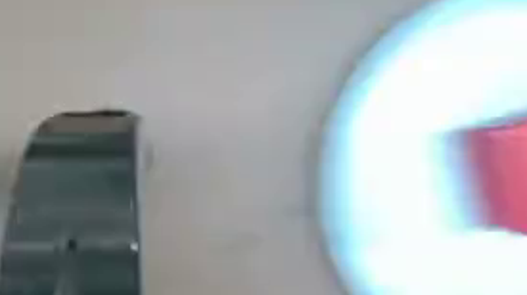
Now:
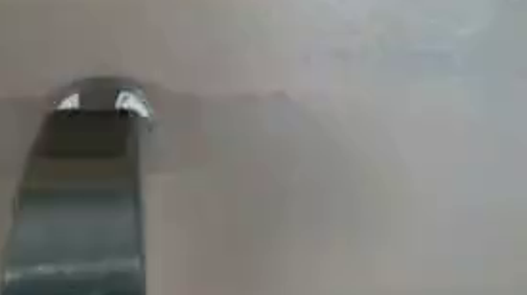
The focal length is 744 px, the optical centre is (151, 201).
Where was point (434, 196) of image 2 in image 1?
out of view
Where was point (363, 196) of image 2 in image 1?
out of view
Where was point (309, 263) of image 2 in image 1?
out of view
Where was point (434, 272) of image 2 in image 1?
out of view
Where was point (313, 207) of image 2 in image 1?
out of view
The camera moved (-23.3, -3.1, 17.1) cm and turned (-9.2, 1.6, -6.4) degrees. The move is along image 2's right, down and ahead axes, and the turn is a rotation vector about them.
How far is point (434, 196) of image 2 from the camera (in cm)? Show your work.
In image 1: out of view, so can't triangulate
Estimated depth ≈ 18.5 cm
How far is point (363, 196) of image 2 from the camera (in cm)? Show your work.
In image 1: out of view, so can't triangulate
Estimated depth ≈ 18.5 cm
